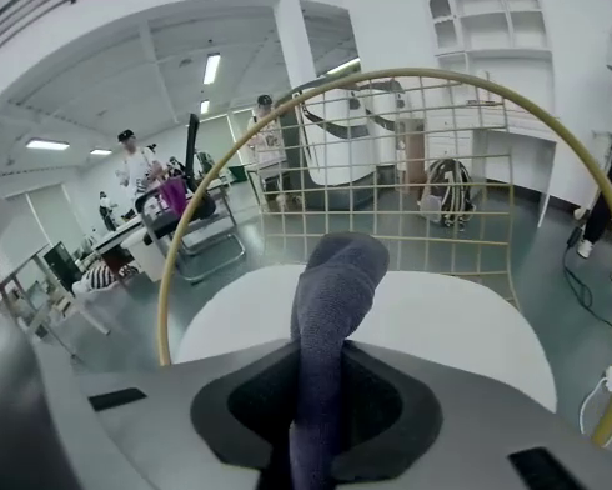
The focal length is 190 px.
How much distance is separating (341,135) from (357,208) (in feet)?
1.94

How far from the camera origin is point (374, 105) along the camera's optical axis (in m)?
1.46

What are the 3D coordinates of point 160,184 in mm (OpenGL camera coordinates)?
(-793, 328, -882)

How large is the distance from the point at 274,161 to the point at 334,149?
940 millimetres

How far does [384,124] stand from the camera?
1507 millimetres

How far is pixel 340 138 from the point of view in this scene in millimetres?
1282

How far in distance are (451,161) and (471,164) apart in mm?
396

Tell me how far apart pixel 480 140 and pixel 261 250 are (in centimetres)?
193.3

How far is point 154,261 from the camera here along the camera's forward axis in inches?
53.00

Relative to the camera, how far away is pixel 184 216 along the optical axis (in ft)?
0.93

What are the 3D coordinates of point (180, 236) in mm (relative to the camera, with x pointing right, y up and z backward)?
(-200, 13, -276)

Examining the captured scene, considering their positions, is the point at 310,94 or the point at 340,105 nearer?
the point at 310,94

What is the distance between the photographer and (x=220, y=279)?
1.19m

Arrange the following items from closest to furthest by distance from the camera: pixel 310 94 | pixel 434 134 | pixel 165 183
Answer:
pixel 310 94 → pixel 165 183 → pixel 434 134

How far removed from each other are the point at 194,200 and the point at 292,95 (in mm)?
1494

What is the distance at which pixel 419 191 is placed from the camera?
1.57 m

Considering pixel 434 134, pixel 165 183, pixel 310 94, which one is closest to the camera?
pixel 310 94

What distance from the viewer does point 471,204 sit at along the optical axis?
101.0 centimetres

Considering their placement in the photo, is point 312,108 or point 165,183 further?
point 312,108

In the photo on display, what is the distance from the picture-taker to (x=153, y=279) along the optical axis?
1403 millimetres

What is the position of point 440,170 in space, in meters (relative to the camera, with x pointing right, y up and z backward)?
(0.804, 0.457, -0.948)

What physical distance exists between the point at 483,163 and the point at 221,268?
237.4 centimetres
